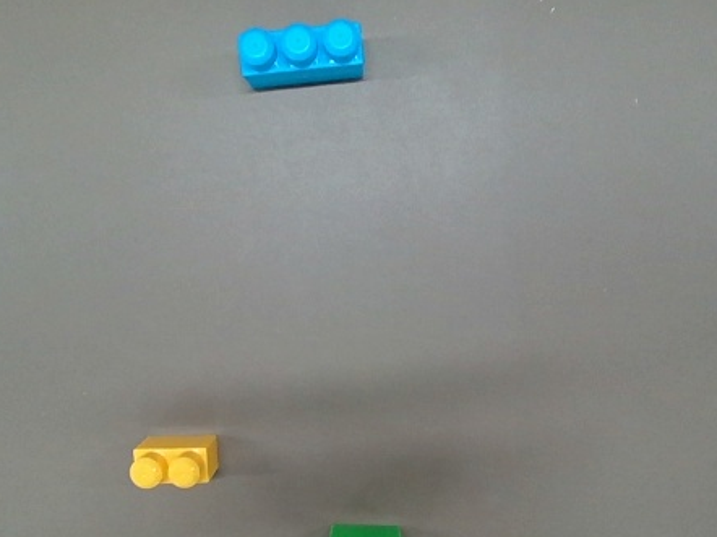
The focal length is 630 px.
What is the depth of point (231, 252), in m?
0.539
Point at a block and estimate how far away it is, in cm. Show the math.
Pixel: (302, 54)
Edge pixels: (241, 60), (362, 47)
Span in the image = √((362 − 241)² + (60 − 47)²) = 122 px
Actual span ≈ 9.2 cm
Distance = focal length × actual span / span in the image = 630 × 9.2 / 122 = 47.5 cm
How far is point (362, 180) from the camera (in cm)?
53.0
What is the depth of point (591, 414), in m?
0.559
